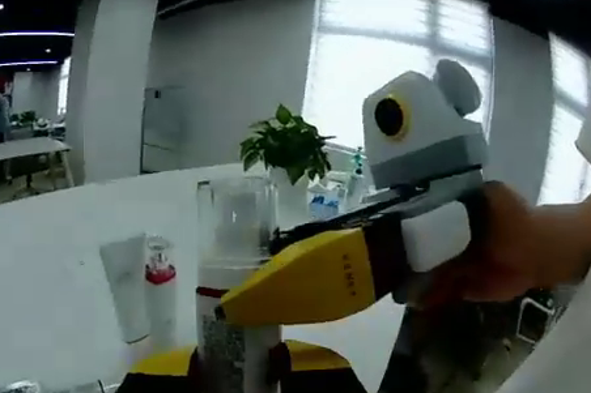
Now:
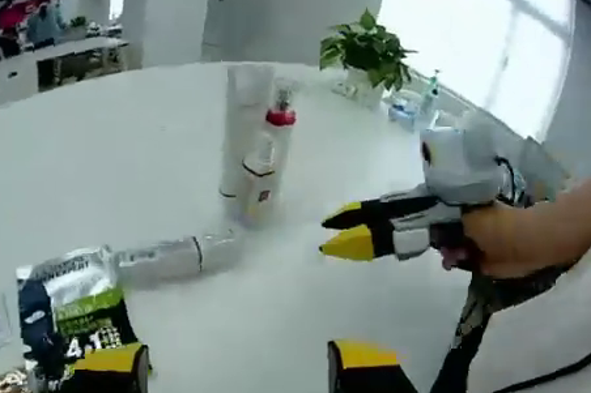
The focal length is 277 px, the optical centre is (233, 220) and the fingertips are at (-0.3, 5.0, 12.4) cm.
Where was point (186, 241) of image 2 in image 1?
[92, 385]
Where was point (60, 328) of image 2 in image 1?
out of view
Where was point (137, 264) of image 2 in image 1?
out of view
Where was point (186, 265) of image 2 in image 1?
out of view
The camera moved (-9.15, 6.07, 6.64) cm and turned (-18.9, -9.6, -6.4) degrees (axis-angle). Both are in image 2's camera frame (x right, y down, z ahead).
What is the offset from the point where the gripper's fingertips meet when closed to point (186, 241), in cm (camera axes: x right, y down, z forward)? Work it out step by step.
Match in image 1: (92, 385)
Lens distortion: too large to triangulate
Depth ~ 26.9 cm
Right of the camera = (x - centre x) * depth / focal length = (186 - 233) * 26.9 / 277 = -4.6 cm
Down from the camera = (y - centre y) * depth / focal length = (241 - 220) * 26.9 / 277 = 2.0 cm
From the fingertips = (right, down, depth) - fingertips = (-4.6, 2.0, 26.9) - (-0.3, 5.0, 12.4) = (-4.3, -3.0, 14.5) cm
Between the fingers? no
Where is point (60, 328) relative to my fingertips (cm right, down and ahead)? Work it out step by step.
Match in image 1: out of view, so can't triangulate
Depth ~ 20.4 cm
Right of the camera ~ -15.9 cm
Down from the camera ~ 10.0 cm
From the fingertips = (right, down, depth) - fingertips = (-15.9, 10.0, 20.4) - (-0.3, 5.0, 12.4) = (-15.6, 5.0, 8.0) cm
Between the fingers? no
